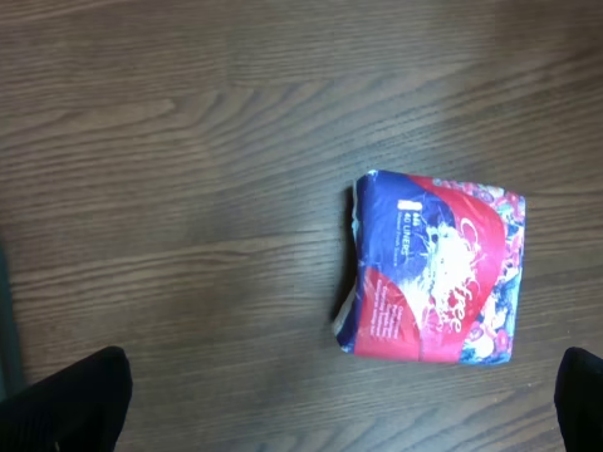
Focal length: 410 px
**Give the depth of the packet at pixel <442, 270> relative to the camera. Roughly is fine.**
It's roughly 273 millimetres from the lens.

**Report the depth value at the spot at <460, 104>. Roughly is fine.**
The depth is 345 millimetres.

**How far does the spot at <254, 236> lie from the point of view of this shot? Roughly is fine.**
That's 339 millimetres.

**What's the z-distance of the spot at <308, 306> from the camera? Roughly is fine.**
About 335 millimetres.

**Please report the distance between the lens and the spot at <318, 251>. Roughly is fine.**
The spot at <318, 251> sits about 338 millimetres away.

